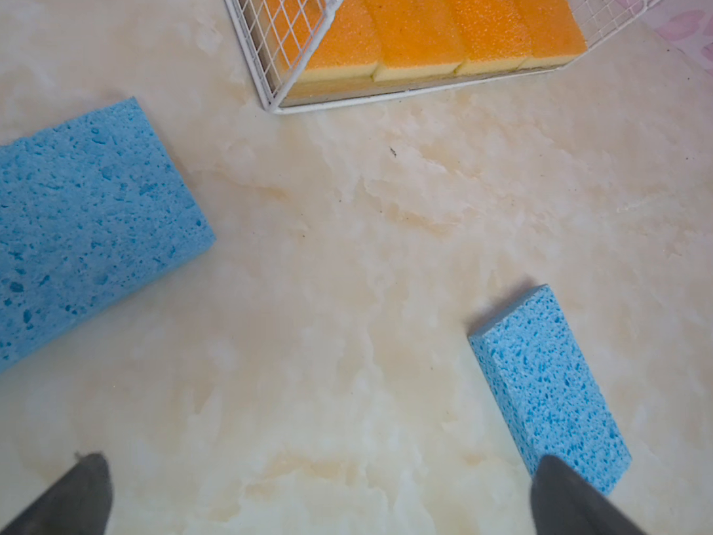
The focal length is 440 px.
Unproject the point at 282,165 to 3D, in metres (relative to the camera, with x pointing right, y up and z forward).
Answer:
(-0.043, 0.055, 0.247)

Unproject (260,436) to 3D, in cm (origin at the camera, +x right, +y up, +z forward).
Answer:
(-4.6, -7.4, 21.2)

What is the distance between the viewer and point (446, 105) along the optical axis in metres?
0.327

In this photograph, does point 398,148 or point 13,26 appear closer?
point 13,26

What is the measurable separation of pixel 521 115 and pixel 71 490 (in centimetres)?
37.9

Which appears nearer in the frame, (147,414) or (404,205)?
(147,414)

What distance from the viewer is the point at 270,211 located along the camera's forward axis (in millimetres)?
238

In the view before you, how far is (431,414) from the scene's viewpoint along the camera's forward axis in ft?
0.866

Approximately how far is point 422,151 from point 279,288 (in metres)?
0.142

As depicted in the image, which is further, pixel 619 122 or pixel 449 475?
pixel 619 122

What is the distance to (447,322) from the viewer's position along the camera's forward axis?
0.284 m

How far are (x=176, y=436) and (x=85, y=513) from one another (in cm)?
11.6

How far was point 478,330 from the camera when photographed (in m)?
0.295

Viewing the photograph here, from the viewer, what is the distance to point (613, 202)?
40.4cm

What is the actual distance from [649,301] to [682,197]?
0.142m

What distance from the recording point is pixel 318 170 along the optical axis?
259 mm

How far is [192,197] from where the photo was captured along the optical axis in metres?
0.202

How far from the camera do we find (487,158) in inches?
13.24

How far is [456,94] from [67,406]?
30.8 centimetres

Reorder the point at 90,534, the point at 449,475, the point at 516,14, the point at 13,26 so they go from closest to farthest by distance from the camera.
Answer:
the point at 90,534
the point at 13,26
the point at 449,475
the point at 516,14

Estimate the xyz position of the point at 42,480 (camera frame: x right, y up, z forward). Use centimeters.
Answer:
(-12.2, -7.7, 16.7)

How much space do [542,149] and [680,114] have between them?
259mm

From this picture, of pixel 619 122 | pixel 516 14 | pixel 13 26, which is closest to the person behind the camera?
pixel 13 26
